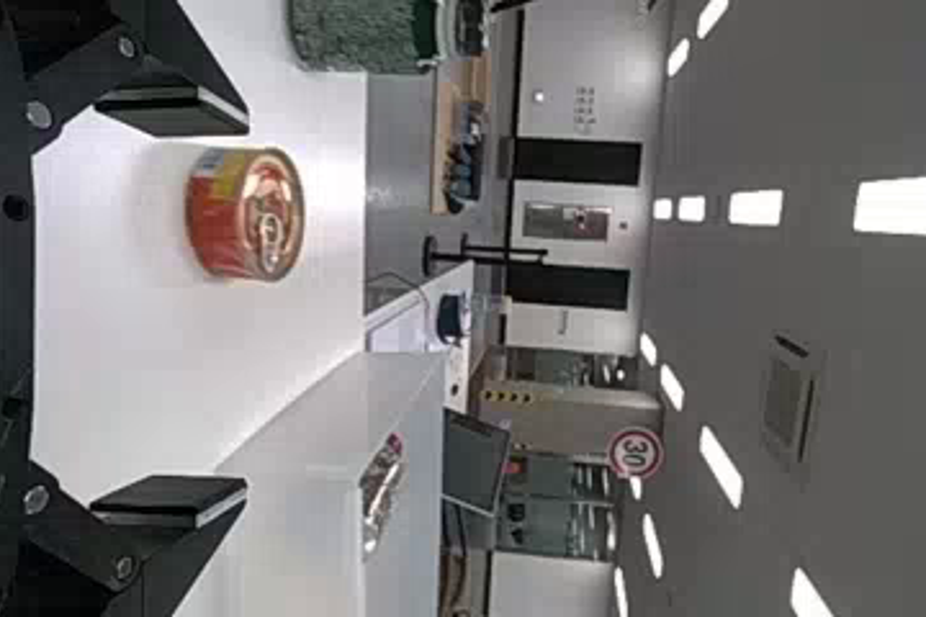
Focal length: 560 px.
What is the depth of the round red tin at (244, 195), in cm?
29.8
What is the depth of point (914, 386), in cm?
263.9
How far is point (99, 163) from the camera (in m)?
0.227
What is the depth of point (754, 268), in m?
4.678
